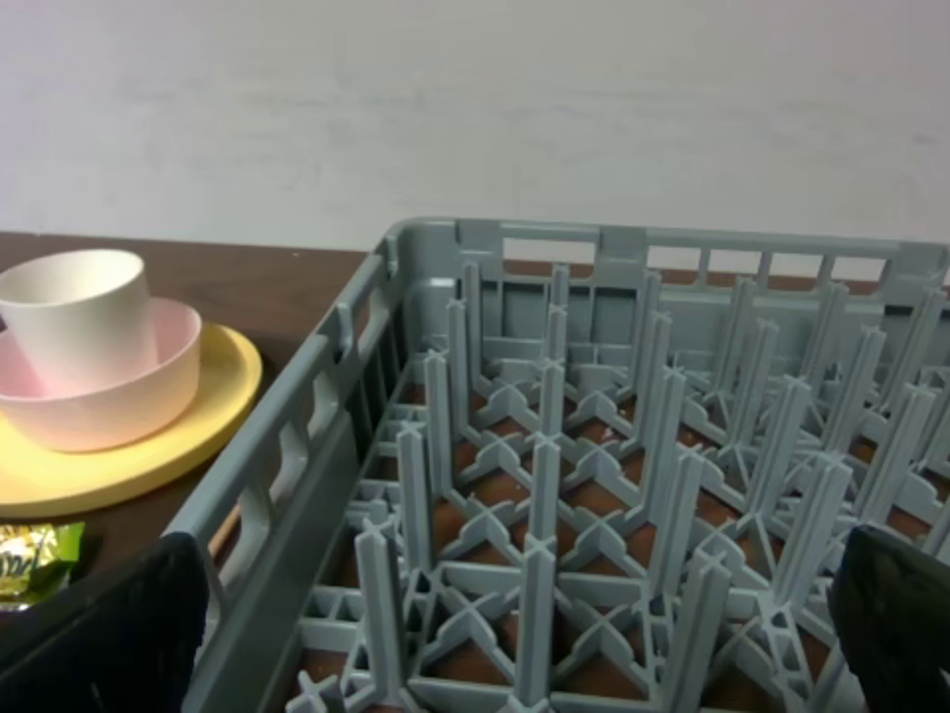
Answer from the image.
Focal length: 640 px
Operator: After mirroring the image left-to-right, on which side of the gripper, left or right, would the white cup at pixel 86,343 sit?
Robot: right
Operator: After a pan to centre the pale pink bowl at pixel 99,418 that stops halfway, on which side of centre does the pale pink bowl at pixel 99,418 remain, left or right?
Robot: left
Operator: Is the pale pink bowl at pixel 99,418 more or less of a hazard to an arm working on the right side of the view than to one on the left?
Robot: less
